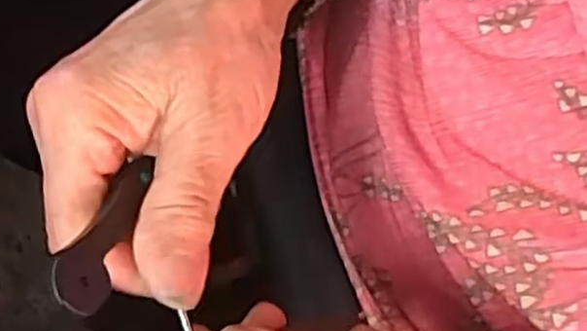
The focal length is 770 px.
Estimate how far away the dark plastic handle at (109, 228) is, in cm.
21.6
